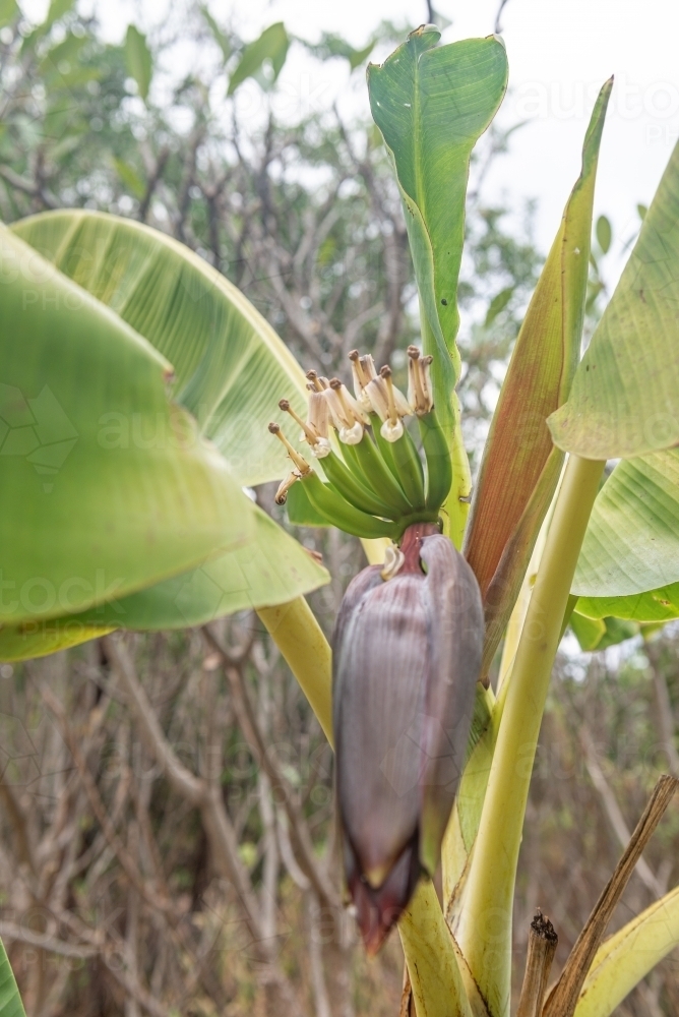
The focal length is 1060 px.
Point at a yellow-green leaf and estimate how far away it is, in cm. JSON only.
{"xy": [530, 407], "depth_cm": 72.5}
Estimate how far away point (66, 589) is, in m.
0.49
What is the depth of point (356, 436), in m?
0.69
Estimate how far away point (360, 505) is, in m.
0.71
